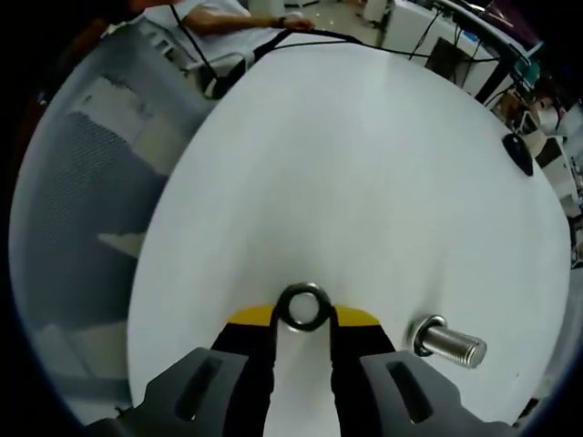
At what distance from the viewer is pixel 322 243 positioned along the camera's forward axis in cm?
13.2

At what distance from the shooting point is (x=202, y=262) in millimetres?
131

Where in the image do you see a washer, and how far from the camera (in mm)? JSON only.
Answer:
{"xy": [302, 289], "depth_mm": 124}

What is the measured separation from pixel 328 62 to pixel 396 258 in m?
0.247

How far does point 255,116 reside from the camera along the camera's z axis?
0.163 meters

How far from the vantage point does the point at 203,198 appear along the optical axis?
0.144 metres

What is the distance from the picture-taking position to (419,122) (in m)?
0.159

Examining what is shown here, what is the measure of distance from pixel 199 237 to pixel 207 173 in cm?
5.5

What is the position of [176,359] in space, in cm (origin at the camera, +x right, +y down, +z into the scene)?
(-10.6, 11.9, 11.1)

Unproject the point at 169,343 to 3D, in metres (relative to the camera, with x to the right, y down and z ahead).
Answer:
(-0.110, 0.105, 0.114)

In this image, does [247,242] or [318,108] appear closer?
[247,242]

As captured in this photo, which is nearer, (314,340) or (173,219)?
(314,340)

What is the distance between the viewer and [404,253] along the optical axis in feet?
0.418

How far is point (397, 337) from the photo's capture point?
112 millimetres

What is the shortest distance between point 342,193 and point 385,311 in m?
0.093

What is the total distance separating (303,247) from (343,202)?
0.044 metres

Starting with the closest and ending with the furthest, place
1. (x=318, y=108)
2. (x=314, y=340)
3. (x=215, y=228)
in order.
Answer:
1. (x=314, y=340)
2. (x=215, y=228)
3. (x=318, y=108)

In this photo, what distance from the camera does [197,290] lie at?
0.126 m

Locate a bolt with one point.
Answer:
(447, 344)
